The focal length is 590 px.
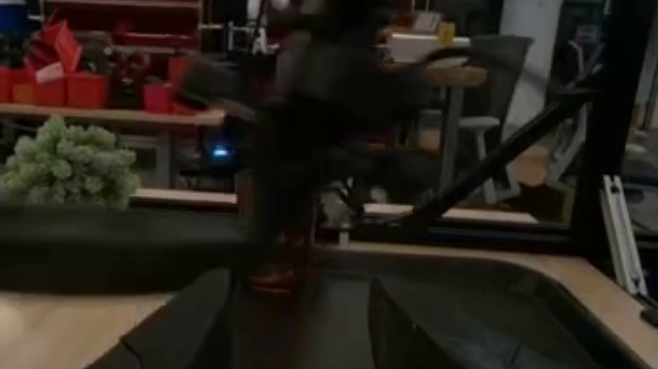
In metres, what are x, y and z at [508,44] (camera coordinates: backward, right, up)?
(-2.632, 0.752, 0.595)

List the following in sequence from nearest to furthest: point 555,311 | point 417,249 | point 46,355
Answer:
point 46,355
point 555,311
point 417,249

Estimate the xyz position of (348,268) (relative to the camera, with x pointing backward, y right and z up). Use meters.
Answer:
(-0.673, 0.020, -0.095)

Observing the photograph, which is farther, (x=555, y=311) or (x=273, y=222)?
(x=555, y=311)

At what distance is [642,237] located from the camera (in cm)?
82.1

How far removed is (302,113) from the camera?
0.368 metres

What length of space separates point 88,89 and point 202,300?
7.579 ft

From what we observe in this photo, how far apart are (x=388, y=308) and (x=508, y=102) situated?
2.688 metres

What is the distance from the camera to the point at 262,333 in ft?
1.712

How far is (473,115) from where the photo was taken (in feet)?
8.633

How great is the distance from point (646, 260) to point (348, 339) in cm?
46.7

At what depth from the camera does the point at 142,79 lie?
2.278 metres

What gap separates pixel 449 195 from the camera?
0.826 meters

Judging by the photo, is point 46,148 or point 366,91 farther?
point 46,148

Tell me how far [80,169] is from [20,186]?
2.76 inches

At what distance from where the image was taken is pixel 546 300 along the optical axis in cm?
62.6

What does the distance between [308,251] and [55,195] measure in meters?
0.291

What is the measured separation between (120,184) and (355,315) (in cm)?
32.0

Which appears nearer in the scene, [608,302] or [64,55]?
[608,302]

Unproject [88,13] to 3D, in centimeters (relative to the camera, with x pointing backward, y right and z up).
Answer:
(-354.1, -150.4, 106.8)

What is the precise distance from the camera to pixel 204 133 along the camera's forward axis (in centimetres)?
235.4

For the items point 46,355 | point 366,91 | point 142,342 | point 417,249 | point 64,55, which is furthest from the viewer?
point 64,55

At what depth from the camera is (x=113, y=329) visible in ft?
1.640
